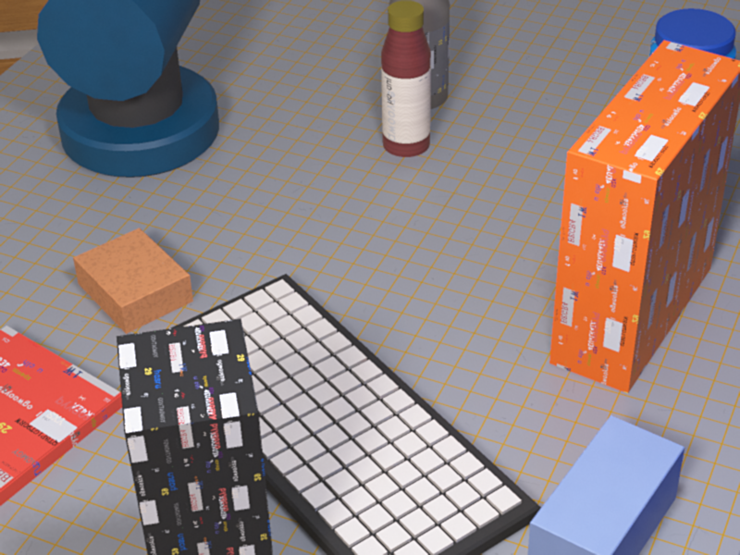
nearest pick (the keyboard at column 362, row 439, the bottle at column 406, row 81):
the keyboard
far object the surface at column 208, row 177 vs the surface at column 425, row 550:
the surface at column 208, row 177
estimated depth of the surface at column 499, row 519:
0.92 meters
